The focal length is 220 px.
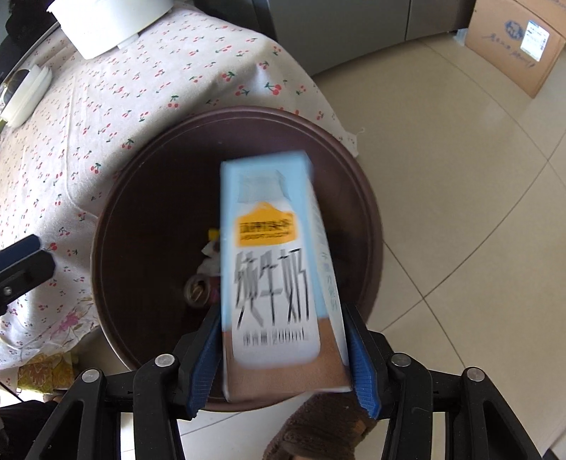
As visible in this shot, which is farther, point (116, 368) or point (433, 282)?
point (116, 368)

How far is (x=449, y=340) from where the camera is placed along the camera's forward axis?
1.198 ft

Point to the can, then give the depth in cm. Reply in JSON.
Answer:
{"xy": [198, 288], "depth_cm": 34.5}

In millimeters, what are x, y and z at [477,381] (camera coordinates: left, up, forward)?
(-62, -46, 54)

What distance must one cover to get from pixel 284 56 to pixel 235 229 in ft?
0.750

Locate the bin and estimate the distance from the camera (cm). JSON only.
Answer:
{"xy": [141, 176], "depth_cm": 22.8}

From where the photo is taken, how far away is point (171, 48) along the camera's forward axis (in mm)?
246

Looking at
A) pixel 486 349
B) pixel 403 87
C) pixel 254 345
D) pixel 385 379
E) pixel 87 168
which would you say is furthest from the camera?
pixel 403 87

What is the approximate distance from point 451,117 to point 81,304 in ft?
2.803

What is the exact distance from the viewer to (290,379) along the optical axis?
0.278 ft

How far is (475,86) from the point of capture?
1.660 feet

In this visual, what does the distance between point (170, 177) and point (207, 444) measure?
1.654 ft

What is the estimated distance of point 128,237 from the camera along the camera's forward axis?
0.240 meters

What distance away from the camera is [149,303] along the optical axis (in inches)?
9.85

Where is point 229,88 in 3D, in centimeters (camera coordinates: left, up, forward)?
(5.3, 14.8, 21.8)

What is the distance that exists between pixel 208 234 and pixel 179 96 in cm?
22.0

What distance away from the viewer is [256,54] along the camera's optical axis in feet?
0.683

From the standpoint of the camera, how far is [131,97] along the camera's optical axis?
0.217 meters

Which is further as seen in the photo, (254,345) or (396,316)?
(396,316)
